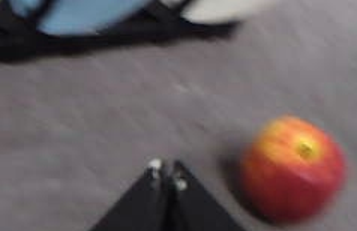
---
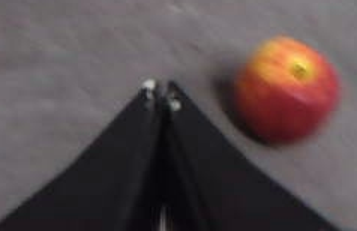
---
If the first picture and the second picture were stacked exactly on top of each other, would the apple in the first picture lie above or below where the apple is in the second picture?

below

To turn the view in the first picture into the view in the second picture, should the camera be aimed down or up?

down

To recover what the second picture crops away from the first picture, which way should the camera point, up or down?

up

